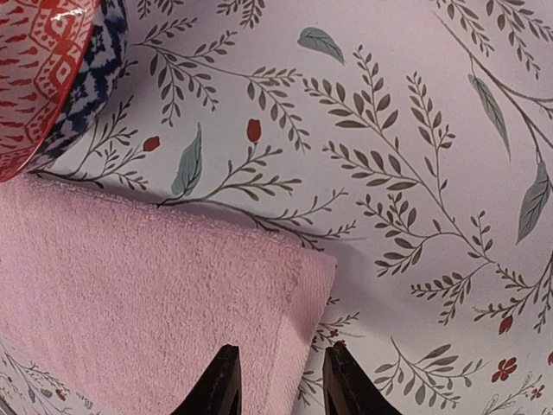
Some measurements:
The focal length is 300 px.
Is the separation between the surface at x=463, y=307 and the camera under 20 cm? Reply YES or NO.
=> YES
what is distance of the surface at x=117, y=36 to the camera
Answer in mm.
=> 85
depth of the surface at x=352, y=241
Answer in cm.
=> 12
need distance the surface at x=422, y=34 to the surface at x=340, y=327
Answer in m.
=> 0.14
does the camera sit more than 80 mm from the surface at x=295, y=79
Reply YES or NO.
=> YES
